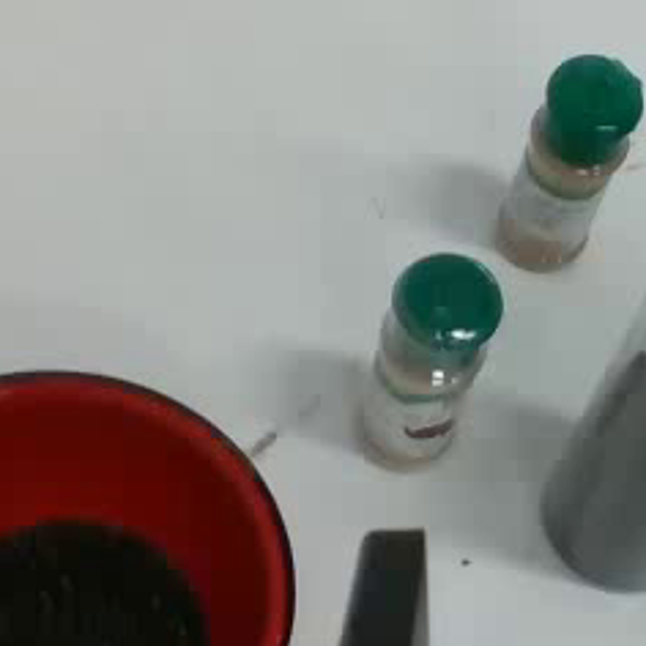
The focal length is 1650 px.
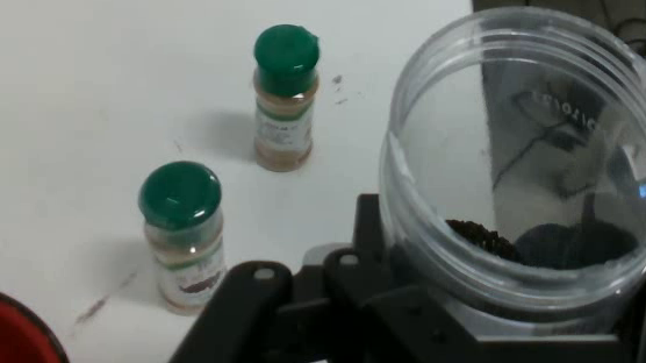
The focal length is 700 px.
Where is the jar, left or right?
left
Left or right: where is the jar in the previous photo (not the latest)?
right
